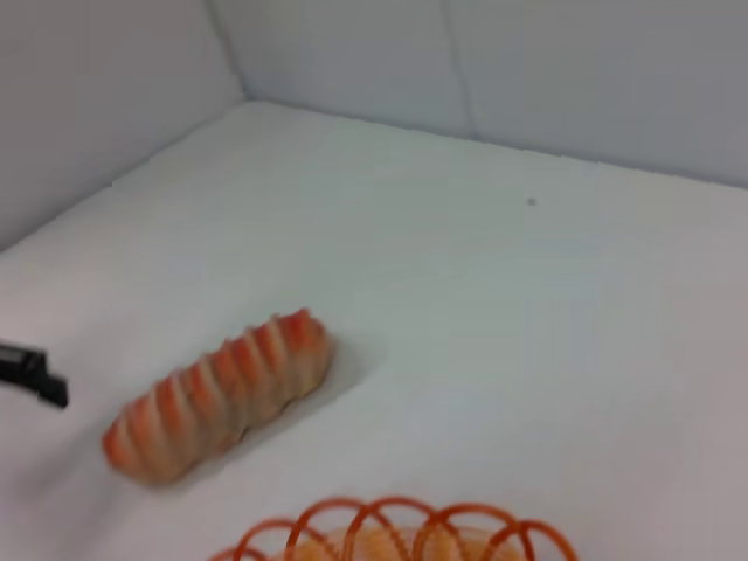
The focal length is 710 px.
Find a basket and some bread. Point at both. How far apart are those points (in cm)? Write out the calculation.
Basket: pixel (437, 540), depth: about 29.3 cm
Bread: pixel (199, 411), depth: about 40.4 cm
Difference in the image plane: about 13.1 cm
Depth difference = 40.4 - 29.3 = 11.1 cm
Distance = sqrt(difference in the image plane^2 + depth difference^2) = sqrt(13.1^2 + 11.1^2) = 17.2 cm
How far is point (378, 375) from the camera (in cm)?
41.6
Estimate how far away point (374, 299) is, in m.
0.476
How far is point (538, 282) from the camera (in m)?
0.429
